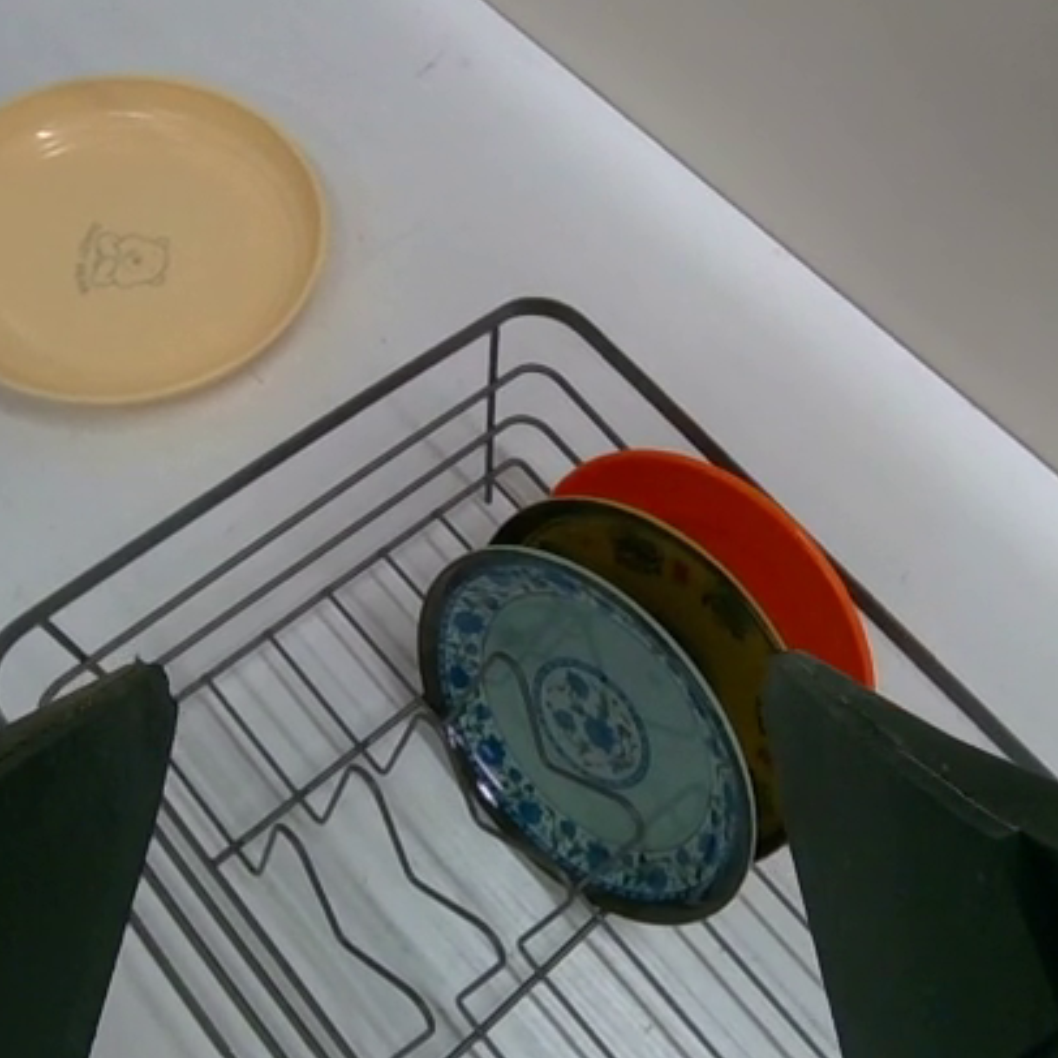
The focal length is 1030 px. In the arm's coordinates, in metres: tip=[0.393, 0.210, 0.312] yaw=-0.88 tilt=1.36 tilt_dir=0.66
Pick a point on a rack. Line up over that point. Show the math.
Rack: at (397, 994)
Where the gripper would land: (394, 934)
Error right in the picture ≈ 0.002 m
Error up in the picture ≈ -0.021 m
Picture right, in the arm's axes = (cos(yaw), sin(yaw)) = (cos(-0.88), sin(-0.88)) = (0.637, -0.771)
Picture up, in the arm's axes = (-sin(yaw), cos(yaw)) = (0.771, 0.637)
Move = error right × picture right + error up × picture up = 0.002 × (0.637, -0.771) + (-0.021) × (0.771, 0.637) = (-0.015, -0.015) m
Target = tip + move = (0.393, 0.210) + (-0.015, -0.015) = (0.378, 0.195) m
Distance to move = √((-0.015)² + (-0.015)²) = 0.021 m
Lined up before moving (within 0.02 m)? 0.021 ≥ 0.02, so no
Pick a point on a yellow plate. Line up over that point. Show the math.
Yellow plate: at (113, 238)
Where the gripper would land: (394, 934)
Error right in the picture ≈ -0.155 m
Error up in the picture ≈ 0.327 m
Picture right, in the arm's axes = (cos(yaw), sin(yaw)) = (cos(-0.88), sin(-0.88)) = (0.637, -0.771)
Picture up, in the arm's axes = (-sin(yaw), cos(yaw)) = (0.771, 0.637)
Move = error right × picture right + error up × picture up = -0.155 × (0.637, -0.771) + 0.327 × (0.771, 0.637) = (0.153, 0.328) m
Target = tip + move = (0.393, 0.210) + (0.153, 0.328) = (0.546, 0.538) m
Distance to move = √(0.153² + 0.328²) = 0.362 m
Lined up before moving (within 0.02 m)? 0.362 ≥ 0.02, so no
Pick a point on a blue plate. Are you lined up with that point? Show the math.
Blue plate: at (592, 741)
Where the gripper would land: (394, 934)
Error right in the picture ≈ 0.067 m
Error up in the picture ≈ 0.059 m
Picture right, in the arm's axes = (cos(yaw), sin(yaw)) = (cos(-0.88), sin(-0.88)) = (0.637, -0.771)
Picture up, in the arm's axes = (-sin(yaw), cos(yaw)) = (0.771, 0.637)
Move = error right × picture right + error up × picture up = 0.067 × (0.637, -0.771) + 0.059 × (0.771, 0.637) = (0.088, -0.014) m
Target = tip + move = (0.393, 0.210) + (0.088, -0.014) = (0.481, 0.196) m
Distance to move = √(0.088² + (-0.014)²) = 0.089 m
Lined up (within 0.02 m)? 0.089 ≥ 0.02, so no
